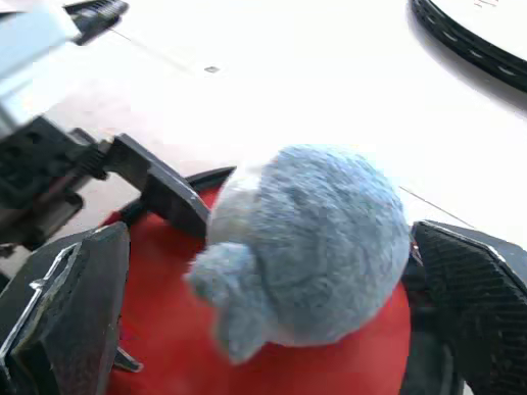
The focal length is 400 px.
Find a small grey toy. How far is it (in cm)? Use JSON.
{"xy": [302, 261], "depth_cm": 11.5}
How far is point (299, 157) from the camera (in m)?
0.123
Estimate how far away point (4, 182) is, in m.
0.138
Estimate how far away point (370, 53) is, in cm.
30.9
